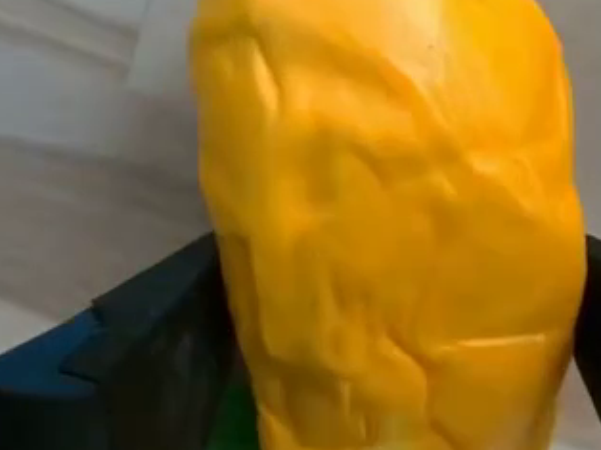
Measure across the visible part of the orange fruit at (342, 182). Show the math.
Real size: about 5.0 cm
Opposite edges: (202, 185), (573, 178)
Size in pixels = sqrt((573 - 202)^2 + (185 - 178)^2) = 371 px
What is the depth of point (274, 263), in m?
0.08
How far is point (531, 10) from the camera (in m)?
0.08
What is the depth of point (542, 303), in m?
0.08
